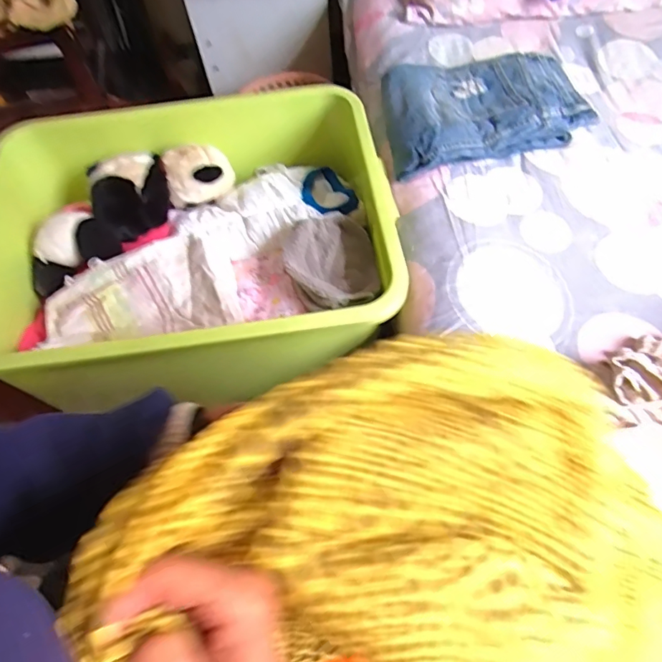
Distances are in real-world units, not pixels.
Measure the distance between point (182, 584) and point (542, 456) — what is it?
0.652 feet

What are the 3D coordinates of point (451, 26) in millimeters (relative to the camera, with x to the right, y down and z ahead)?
(223, -562, 920)

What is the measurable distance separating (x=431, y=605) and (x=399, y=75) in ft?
2.669

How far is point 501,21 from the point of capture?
0.920 meters

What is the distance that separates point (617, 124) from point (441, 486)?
0.764 metres

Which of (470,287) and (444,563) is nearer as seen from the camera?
(444,563)

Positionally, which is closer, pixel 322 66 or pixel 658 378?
pixel 658 378

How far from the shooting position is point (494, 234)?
70.4 cm

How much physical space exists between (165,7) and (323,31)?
0.414 metres

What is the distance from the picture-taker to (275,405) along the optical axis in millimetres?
260

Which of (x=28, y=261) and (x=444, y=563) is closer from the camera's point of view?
(x=444, y=563)

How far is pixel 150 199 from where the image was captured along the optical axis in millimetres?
819

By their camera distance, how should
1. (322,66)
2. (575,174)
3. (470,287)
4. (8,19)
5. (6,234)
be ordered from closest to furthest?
(470,287) < (575,174) < (6,234) < (8,19) < (322,66)

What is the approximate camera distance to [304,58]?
1.172m

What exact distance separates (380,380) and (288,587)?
11.5 centimetres

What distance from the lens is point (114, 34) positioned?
1.253 metres

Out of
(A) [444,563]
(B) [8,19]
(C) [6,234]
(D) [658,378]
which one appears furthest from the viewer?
(B) [8,19]

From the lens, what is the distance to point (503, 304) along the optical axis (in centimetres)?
65.0

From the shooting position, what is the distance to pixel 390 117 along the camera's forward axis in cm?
80.7

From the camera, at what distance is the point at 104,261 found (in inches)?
31.25

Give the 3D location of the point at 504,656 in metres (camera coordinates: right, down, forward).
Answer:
(0.086, 0.161, 0.246)

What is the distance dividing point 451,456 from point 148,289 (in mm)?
629

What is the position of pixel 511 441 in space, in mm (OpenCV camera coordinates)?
(101, 62, 279)
